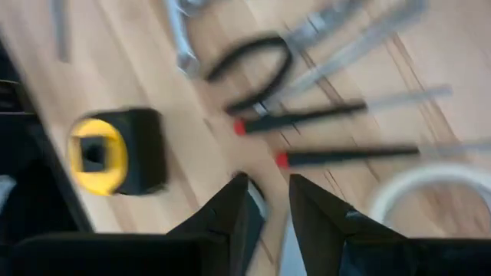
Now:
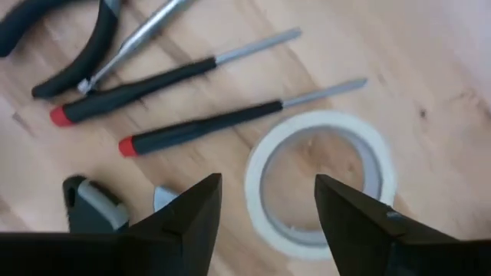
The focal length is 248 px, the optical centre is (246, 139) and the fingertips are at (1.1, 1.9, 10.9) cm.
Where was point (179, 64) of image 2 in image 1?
[333, 103]
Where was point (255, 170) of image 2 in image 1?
[380, 202]
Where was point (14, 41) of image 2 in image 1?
[216, 70]
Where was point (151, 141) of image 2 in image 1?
[297, 158]
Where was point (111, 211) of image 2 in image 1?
[262, 205]
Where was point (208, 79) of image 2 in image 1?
[354, 119]
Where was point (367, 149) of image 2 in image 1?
out of view
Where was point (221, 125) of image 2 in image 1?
[356, 157]
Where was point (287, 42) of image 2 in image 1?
[435, 98]
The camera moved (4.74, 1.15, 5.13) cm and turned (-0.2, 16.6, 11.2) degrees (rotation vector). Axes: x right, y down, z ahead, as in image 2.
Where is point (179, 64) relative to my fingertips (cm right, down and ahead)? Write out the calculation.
Same point in image 1: (333, 103)
Lens distortion: small
With the camera's turn undone = (333, 103) rotated by (0.2, -16.6, -11.2) degrees = (250, 95)
Shift in x = 250 − 179 = 71 px
Pixels from centre = 250 − 246 = 4 px
Depth = (focal length × move right − pixels from centre × move ahead) ÷ shift = (248 × 4.74 − 4 × 5.13) ÷ 71 = (1175.52 − 20.52) ÷ 71 = 1155 ÷ 71 = 16.3 cm
Right of the camera = (x − centre x) × depth ÷ focal length = (179 − 246) × 16.3 ÷ 248 = -4.4 cm
Down from the camera = (y − centre y) × depth ÷ focal length = (64 − 139) × 16.3 ÷ 248 = -4.9 cm
Offset = (right, down, depth) − fingertips = (-4.4, -4.9, 16.3) − (1.1, 1.9, 10.9) = (-5.5, -6.8, 5.4) cm
Between the fingers? no
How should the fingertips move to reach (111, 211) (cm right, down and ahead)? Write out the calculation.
Same point in image 1: (262, 205)
Lens distortion: small
With the camera's turn undone = (262, 205) rotated by (0.2, -16.6, -11.2) degrees = (203, 208)
Shift in x = 203 − 111 = 92 px
Pixels from centre = 203 − 246 = -43 px
Depth = (focal length × move right − pixels from centre × move ahead) ÷ shift = (248 × 4.74 − (-43) × 5.13) ÷ 92 = (1175.52 − (-220.59)) ÷ 92 = 1396.11 ÷ 92 = 15.2 cm
Right of the camera = (x − centre x) × depth ÷ focal length = (111 − 246) × 15.2 ÷ 248 = -8.3 cm
Down from the camera = (y − centre y) × depth ÷ focal length = (211 − 139) × 15.2 ÷ 248 = 4.4 cm
Offset = (right, down, depth) − fingertips = (-8.3, 4.4, 15.2) − (1.1, 1.9, 10.9) = (-9.4, 2.5, 4.3) cm
Between the fingers? no
